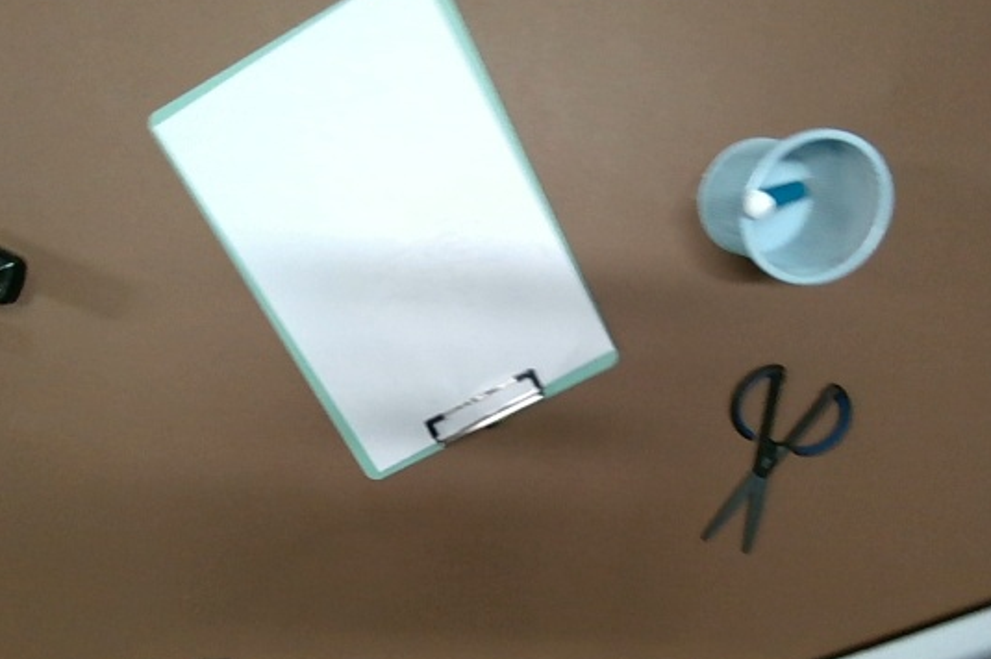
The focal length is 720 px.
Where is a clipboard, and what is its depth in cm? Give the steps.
Pixel: (351, 160)
Edges: (287, 35), (483, 426)
Span in pixels = √((483 − 287)² + (426 − 35)²) = 437 px
Real span ≈ 30.7 cm
Distance from the camera = focal length × real span / span in pixels = 720 × 30.7 / 437 = 50.6 cm
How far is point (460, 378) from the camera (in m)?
0.558
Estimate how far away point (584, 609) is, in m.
0.631
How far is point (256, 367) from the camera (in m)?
0.555
